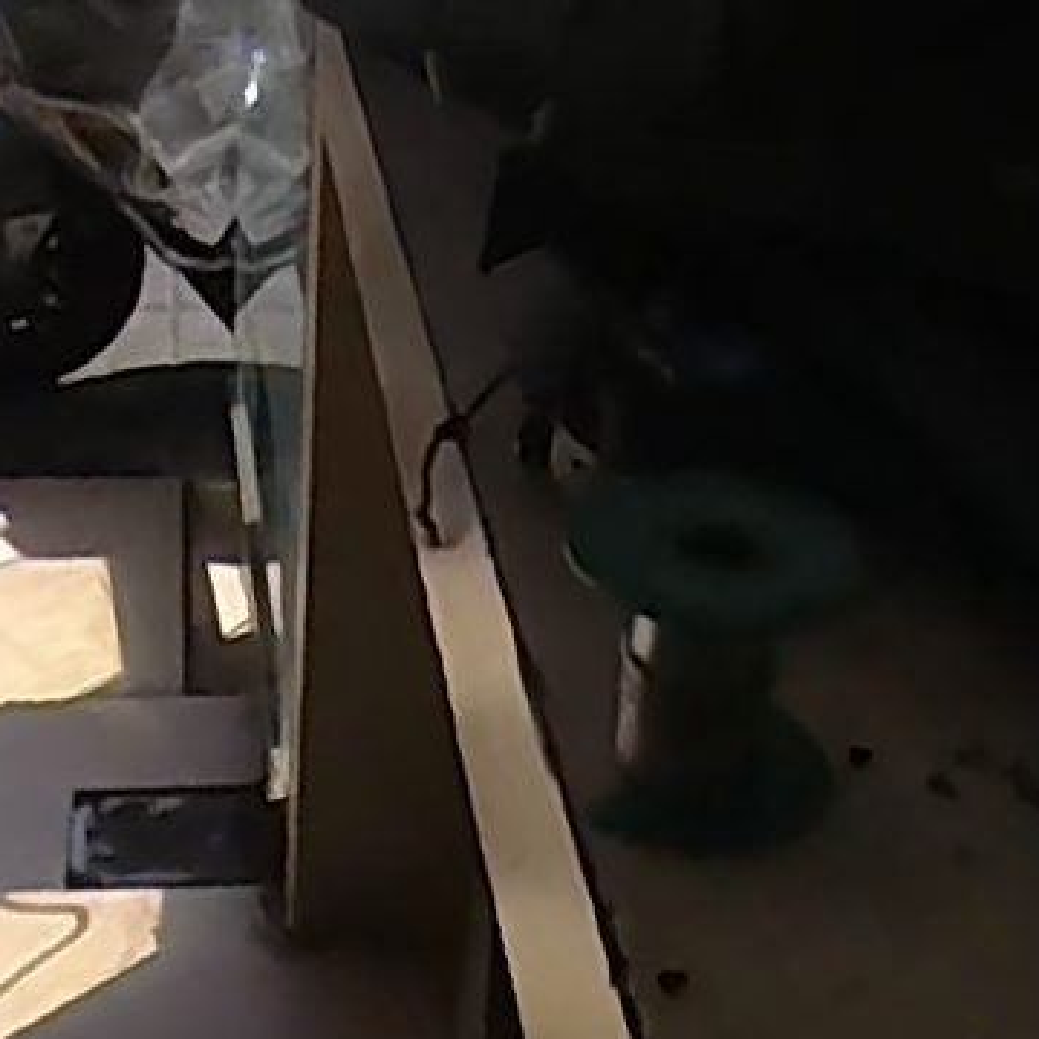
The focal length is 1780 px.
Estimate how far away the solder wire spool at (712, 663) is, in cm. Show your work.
Edges: (707, 472), (707, 854)
Actual span ≈ 9.3 cm
Span in the image = 854 - 472 = 382 px
Depth = focal length * actual span / span in the image = 1780 * 9.3 / 382 = 43.3 cm
